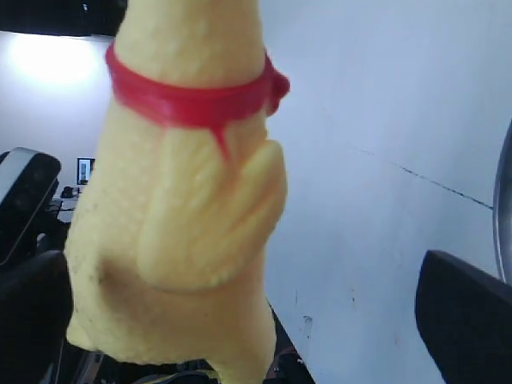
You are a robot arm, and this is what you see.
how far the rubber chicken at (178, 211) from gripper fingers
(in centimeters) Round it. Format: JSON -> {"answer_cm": 4}
